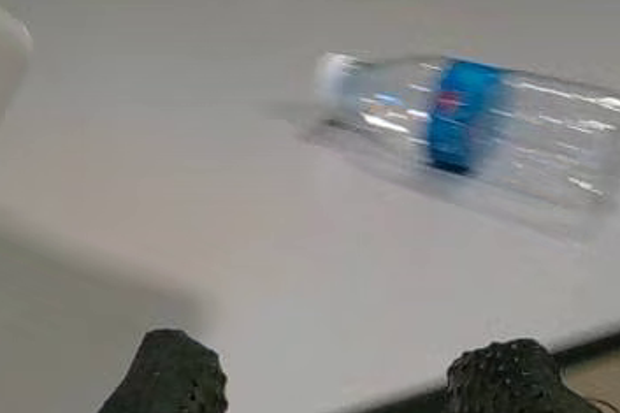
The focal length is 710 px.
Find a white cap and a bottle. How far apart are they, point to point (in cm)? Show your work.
White cap: at (334, 65), depth ≈ 35.4 cm
Bottle: at (538, 136), depth ≈ 32.4 cm
Difference in the image plane ≈ 10.0 cm
Depth difference = 35.4 − 32.4 = 3.0 cm
Distance = √(difference in the image plane² + depth difference²) = √(10.0² + 3.0²) = 10.4 cm
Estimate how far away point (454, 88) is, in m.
0.315
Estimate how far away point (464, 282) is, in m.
0.272
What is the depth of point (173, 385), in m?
0.084
